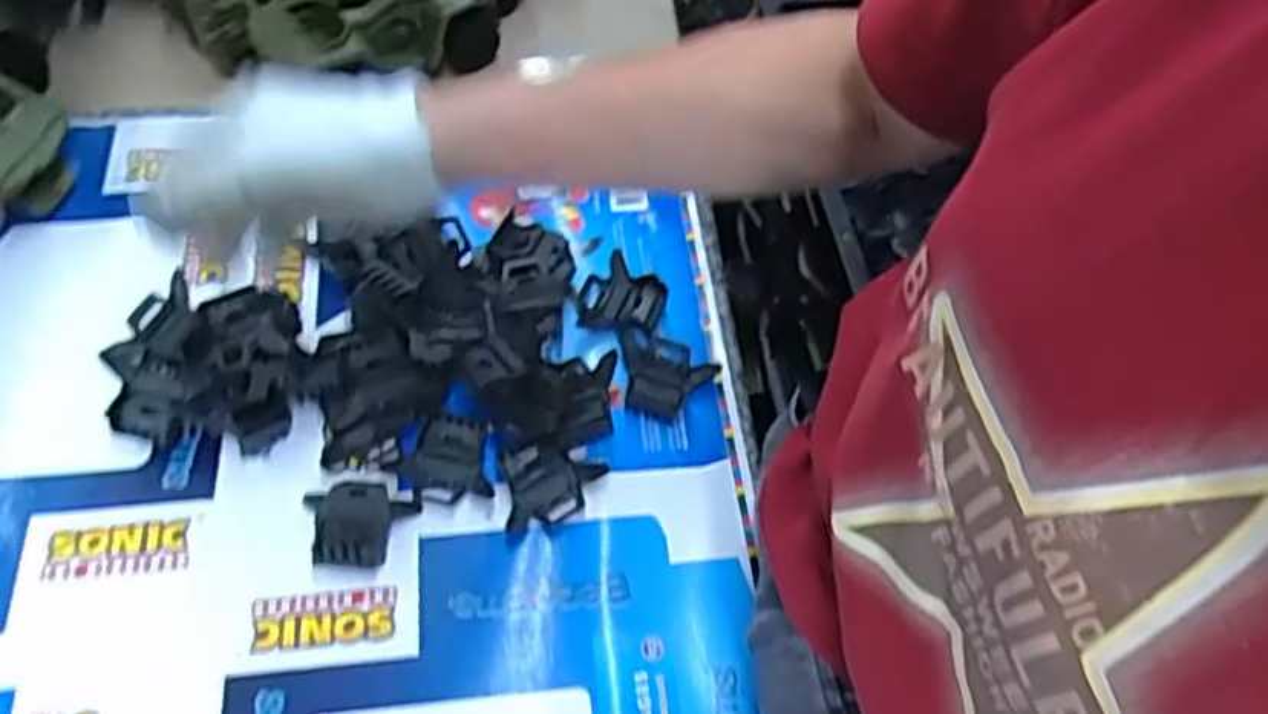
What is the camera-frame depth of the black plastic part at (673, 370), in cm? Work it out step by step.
Edges: (618, 334), (715, 377)
Actual size across the line of sight ≈ 6.9 cm
Size in pixels = √((715 − 618)² + (377 − 334)²) = 106 px
Focal length ≈ 940 px
Distance = focal length × actual size ÷ size in pixels = 940 × 6.9 ÷ 106 = 61.2 cm
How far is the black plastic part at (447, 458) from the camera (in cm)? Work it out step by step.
Edges: (447, 412), (447, 504)
Actual size across the line of sight ≈ 5.6 cm
Size in pixels = 504 − 412 = 92 px
Distance = focal length × actual size ÷ size in pixels = 940 × 5.6 ÷ 92 = 57.2 cm
